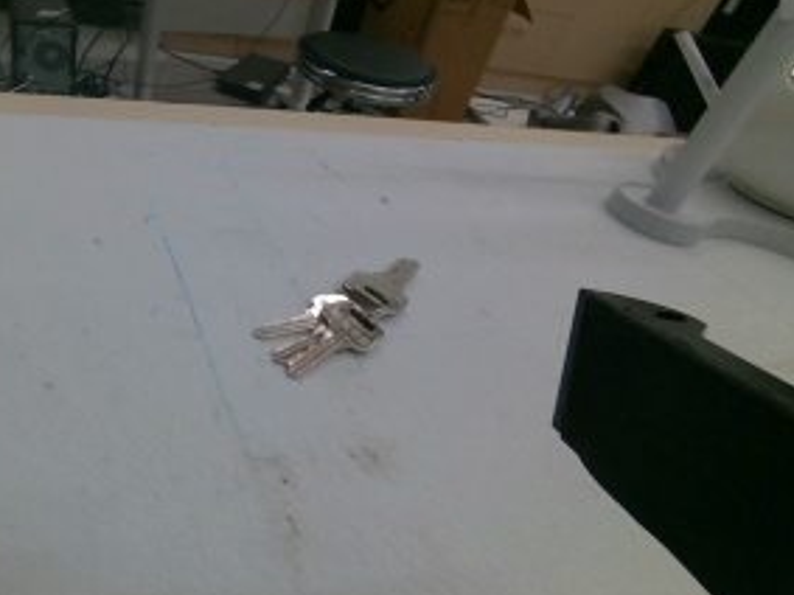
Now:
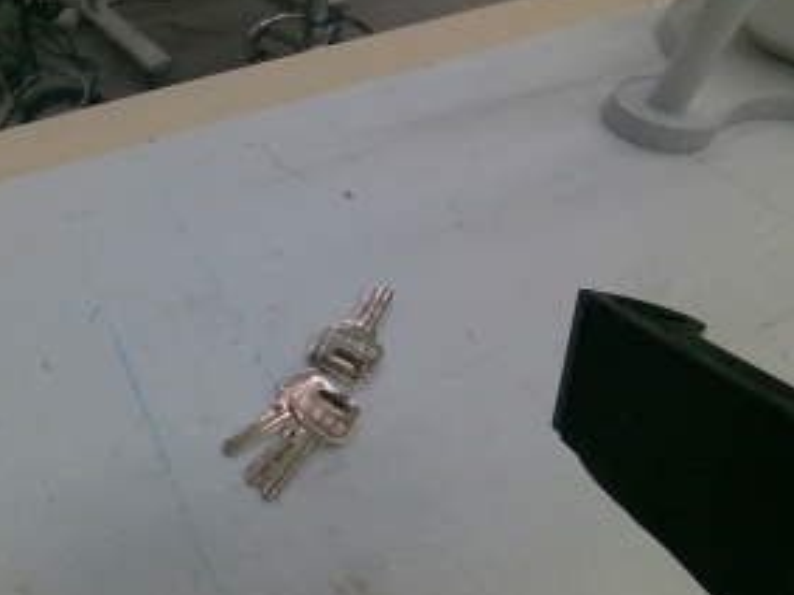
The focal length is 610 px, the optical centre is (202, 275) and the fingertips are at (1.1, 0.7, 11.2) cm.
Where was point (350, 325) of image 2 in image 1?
[380, 274]
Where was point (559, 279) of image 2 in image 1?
[563, 294]
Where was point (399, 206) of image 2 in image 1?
[428, 216]
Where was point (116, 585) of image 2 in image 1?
[140, 403]
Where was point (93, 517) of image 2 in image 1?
[125, 352]
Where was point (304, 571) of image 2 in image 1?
[320, 434]
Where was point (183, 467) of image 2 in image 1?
[215, 336]
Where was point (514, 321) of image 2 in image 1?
[524, 312]
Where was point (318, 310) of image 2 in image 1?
[351, 262]
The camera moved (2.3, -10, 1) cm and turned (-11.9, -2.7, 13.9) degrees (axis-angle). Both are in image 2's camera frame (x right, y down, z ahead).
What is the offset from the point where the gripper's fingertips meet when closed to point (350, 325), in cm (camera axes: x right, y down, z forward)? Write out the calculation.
Match in image 1: (380, 274)
Lens distortion: small
Without the rotation = (380, 274) rotated by (11.9, 2.7, -13.9) degrees = (396, 97)
Disparity in y = 97 − 325 = -228 px
Pixels from centre = 97 − 275 = -178 px
Depth = (focal length × move down − pixels from centre × move ahead) / disparity = (610 × (-10) − (-178) × 1) / (-228) = (-6100 − (-178)) / (-228) = -5922 / (-228) = 26.0 cm
Right of the camera = (x − centre x) × depth / focal length = (350 − 202) × 26.0 / 610 = 6.3 cm
Down from the camera = (y − centre y) × depth / focal length = (325 − 275) × 26.0 / 610 = 2.1 cm
Offset = (right, down, depth) − fingertips = (6.3, 2.1, 26.0) − (1.1, 0.7, 11.2) = (5.2, 1.4, 14.8) cm
Between the fingers? no
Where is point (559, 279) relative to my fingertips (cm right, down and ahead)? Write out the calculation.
Match in image 1: (563, 294)
Lens distortion: small
Without the rotation = (563, 294) rotated by (11.9, 2.7, -13.9) degrees = (593, 69)
Disparity in y = 69 − 279 = -210 px
Pixels from centre = 69 − 275 = -206 px
Depth = (focal length × move down − pixels from centre × move ahead) / disparity = (610 × (-10) − (-206) × 1) / (-210) = (-6100 − (-206)) / (-210) = -5894 / (-210) = 28.1 cm
Right of the camera ≈ 16.7 cm
Down from the camera ≈ 0.2 cm
Offset = (right, down, depth) − fingertips = (16.7, 0.2, 28.1) − (1.1, 0.7, 11.2) = (15.6, -0.5, 16.9) cm
Between the fingers? no
